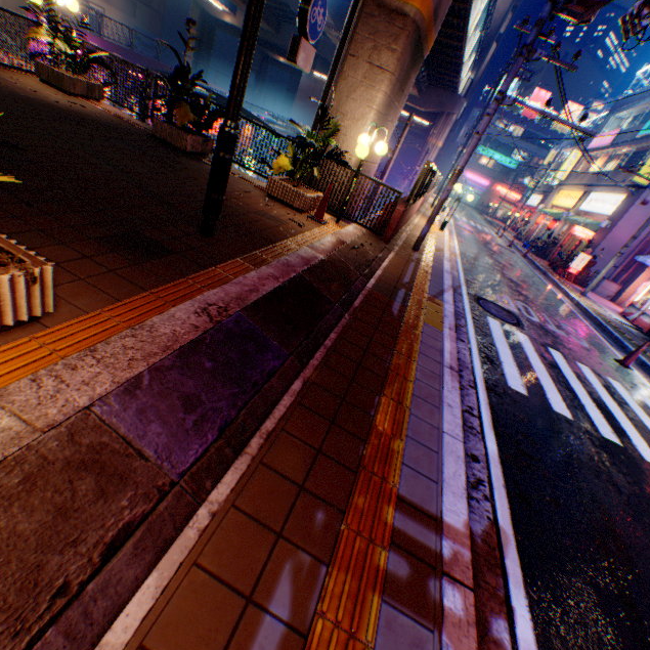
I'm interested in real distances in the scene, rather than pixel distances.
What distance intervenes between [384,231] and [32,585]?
8406 mm

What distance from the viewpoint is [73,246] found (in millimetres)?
3191

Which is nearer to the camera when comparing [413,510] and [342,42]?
[413,510]

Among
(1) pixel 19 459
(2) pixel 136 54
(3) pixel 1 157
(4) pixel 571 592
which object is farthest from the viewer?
(2) pixel 136 54

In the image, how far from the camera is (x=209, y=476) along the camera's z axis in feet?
6.71

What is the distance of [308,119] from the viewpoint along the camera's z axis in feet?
153

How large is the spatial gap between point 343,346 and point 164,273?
211cm

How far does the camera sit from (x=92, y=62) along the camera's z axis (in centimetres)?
865

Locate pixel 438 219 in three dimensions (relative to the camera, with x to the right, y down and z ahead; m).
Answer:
(7.08, -6.57, 20.37)

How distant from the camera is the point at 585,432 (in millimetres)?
4957

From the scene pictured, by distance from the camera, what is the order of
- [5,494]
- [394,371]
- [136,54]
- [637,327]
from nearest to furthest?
[5,494]
[394,371]
[637,327]
[136,54]

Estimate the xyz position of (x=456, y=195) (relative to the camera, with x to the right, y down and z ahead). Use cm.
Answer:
(2687, -2666, 6703)

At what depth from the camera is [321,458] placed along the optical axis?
2.50m

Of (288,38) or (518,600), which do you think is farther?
(288,38)

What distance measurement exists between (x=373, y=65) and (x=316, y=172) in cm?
314

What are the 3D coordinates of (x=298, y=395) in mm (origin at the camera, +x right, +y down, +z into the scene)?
(-239, 635, 2949)

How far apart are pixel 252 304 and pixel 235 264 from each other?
0.97m

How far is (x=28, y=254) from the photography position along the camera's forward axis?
7.02ft

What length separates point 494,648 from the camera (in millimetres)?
2062

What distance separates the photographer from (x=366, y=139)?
22.8 ft

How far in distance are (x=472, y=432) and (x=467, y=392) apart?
0.82m

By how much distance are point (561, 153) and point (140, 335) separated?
6100 centimetres

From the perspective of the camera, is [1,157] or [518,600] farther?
[1,157]
